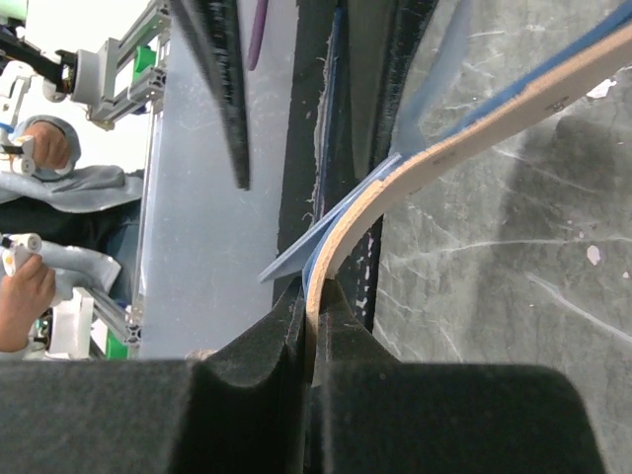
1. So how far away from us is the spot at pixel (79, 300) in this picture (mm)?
932 millimeters.
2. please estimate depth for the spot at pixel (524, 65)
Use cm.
22.2 centimeters.
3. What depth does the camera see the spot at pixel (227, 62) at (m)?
0.115 meters.
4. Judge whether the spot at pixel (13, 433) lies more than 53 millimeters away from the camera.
No.
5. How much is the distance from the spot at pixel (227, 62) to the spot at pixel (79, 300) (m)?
0.966 meters.
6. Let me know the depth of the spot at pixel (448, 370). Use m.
0.032 meters.
